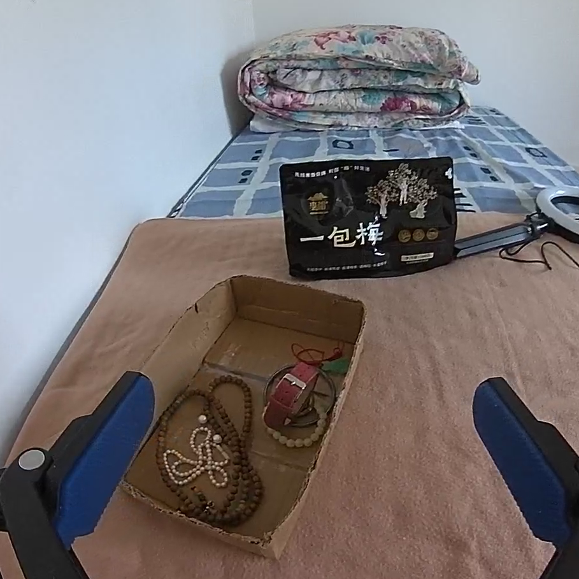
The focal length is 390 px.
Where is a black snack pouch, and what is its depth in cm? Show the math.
Location: (369, 218)
Endpoints: (367, 159), (370, 276)
Size in pixels = sqrt((370 - 367)^2 + (276 - 159)^2) = 117 px
Physical size ≈ 15.8 cm
Distance from the camera = focal length * physical size / size in pixels = 390 * 15.8 / 117 = 52.7 cm
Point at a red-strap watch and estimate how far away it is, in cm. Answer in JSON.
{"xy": [293, 397], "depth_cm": 31.0}
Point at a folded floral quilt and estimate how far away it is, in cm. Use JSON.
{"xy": [353, 78], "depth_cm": 109.5}
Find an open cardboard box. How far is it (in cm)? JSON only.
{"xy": [207, 323], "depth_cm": 42.2}
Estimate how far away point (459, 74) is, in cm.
102.1
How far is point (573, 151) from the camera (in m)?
1.58
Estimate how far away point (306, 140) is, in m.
1.10
